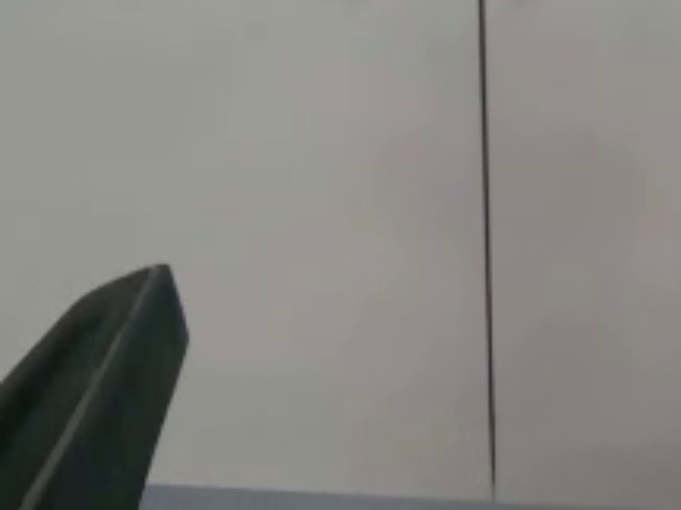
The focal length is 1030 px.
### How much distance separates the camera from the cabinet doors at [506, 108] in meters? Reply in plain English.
It's roughly 0.547 meters from the lens.

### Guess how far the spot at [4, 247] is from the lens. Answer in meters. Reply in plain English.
I'd estimate 0.670 meters.

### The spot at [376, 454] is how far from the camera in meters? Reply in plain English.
Maybe 0.739 meters.

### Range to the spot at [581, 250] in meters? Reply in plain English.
Maybe 0.595 meters.

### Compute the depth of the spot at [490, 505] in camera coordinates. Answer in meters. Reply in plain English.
I'd estimate 0.823 meters.

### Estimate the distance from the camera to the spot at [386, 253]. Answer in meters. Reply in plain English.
The spot at [386, 253] sits about 0.622 meters away.

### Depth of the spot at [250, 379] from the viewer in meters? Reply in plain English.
Estimated at 0.710 meters.

